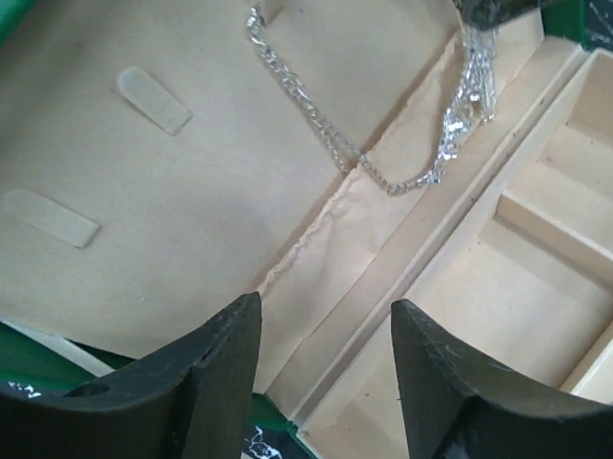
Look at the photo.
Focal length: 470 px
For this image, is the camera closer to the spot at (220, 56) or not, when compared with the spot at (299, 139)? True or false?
True
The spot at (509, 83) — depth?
Approx. 21.8 cm
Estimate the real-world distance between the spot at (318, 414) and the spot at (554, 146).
Approx. 19.4 cm
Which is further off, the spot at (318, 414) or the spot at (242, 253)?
The spot at (318, 414)
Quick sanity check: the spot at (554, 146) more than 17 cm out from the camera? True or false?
True
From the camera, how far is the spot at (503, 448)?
Approx. 5.1 cm
